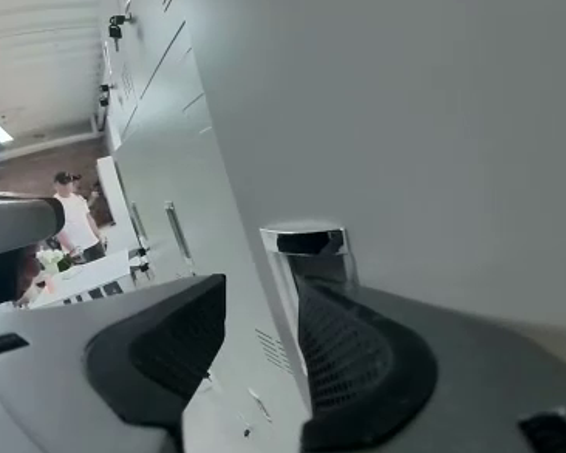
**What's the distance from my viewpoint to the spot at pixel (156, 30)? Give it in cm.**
19.0 cm

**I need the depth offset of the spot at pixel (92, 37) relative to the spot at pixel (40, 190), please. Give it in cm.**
-157.9 cm

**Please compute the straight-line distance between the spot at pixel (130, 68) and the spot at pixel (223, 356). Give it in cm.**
61.3 cm

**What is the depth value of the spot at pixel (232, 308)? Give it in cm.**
32.4 cm

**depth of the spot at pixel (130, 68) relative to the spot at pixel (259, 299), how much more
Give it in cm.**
4.2 cm

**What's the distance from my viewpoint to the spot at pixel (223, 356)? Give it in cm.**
50.2 cm

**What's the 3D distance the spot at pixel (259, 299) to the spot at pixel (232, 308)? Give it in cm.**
9.0 cm

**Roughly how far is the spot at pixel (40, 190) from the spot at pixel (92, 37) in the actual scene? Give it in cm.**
323.1 cm

